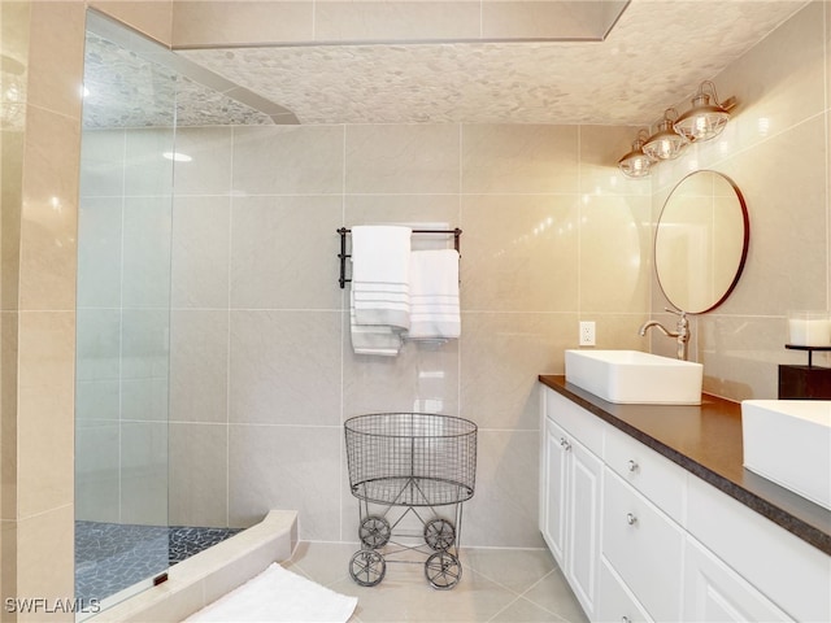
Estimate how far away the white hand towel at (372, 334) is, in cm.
198.7
